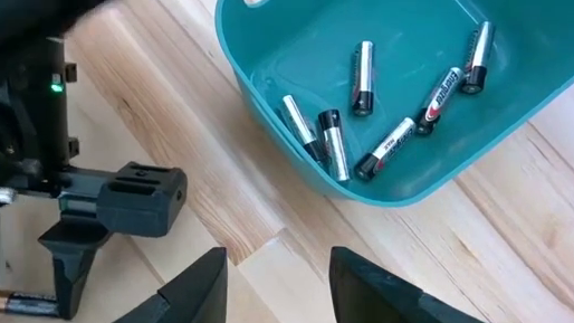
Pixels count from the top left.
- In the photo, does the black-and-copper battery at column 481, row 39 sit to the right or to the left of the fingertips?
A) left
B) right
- B)
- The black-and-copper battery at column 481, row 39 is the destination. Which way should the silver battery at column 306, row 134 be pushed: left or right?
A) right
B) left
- A)
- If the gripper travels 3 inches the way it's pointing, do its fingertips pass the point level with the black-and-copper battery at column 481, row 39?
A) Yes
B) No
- B)
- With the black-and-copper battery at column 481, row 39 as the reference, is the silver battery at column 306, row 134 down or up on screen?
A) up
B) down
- B)
